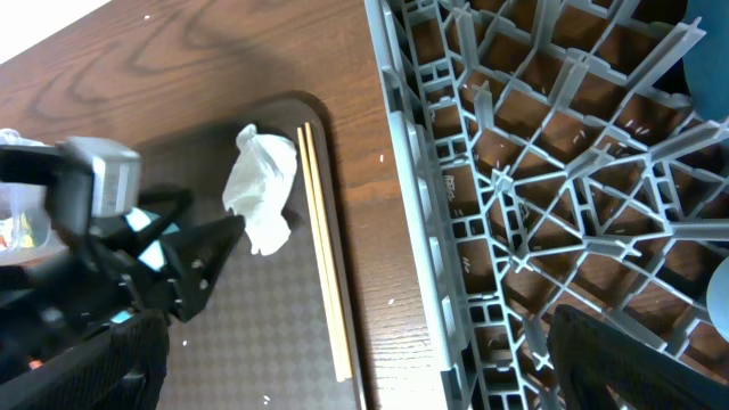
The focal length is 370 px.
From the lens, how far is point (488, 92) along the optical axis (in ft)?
0.741

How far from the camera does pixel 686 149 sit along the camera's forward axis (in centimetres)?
23.4

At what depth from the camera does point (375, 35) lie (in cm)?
24.1

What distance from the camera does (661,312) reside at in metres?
0.256

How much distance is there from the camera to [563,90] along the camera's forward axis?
24.6 cm

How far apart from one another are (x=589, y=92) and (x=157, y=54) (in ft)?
1.529

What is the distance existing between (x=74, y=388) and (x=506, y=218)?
27.5cm

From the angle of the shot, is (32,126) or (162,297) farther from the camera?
(32,126)

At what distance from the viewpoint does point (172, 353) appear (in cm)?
7.9

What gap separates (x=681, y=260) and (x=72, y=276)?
1.323ft

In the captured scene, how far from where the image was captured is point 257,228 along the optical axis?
364mm

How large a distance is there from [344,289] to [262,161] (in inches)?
5.78

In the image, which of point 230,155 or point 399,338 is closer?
point 399,338

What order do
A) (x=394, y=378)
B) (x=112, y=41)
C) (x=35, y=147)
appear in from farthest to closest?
(x=112, y=41), (x=394, y=378), (x=35, y=147)

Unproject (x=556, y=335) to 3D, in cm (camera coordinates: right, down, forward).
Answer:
(4.4, 2.9, 8.2)

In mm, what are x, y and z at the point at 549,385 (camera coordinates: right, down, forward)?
(44, 42, 85)

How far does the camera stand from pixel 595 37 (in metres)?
0.278

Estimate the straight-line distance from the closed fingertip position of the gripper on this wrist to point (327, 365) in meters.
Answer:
0.272

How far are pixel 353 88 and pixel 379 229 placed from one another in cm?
13.7

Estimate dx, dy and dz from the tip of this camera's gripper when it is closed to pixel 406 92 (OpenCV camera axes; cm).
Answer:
(3.2, -11.4, 16.9)

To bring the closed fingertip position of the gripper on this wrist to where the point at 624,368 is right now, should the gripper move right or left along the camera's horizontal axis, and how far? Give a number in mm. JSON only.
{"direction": "right", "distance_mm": 47}

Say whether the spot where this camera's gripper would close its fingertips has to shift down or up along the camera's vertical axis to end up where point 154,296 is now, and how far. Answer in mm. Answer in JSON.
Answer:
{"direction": "down", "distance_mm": 27}

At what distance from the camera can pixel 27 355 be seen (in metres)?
0.208

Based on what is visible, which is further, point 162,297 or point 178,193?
point 178,193

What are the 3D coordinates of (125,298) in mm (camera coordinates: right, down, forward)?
(-159, 65, 247)

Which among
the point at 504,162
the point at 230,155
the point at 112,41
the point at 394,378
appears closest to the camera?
the point at 504,162

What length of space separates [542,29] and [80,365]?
0.306 m
